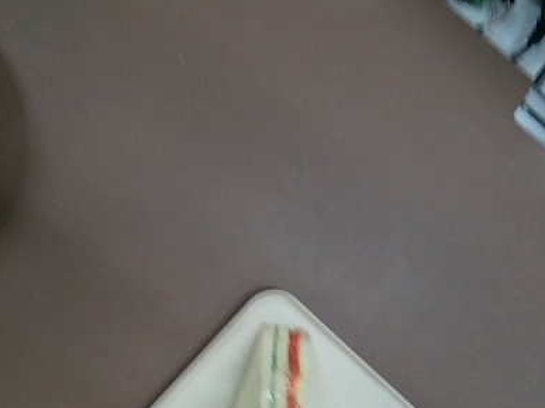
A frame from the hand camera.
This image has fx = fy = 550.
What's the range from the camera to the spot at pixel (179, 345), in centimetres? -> 53.3
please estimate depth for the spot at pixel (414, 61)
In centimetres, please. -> 56.5
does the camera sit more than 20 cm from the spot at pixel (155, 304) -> Yes.
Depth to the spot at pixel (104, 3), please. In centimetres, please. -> 51.5
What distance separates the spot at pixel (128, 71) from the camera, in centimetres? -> 52.0
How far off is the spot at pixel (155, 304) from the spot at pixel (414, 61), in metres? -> 0.355
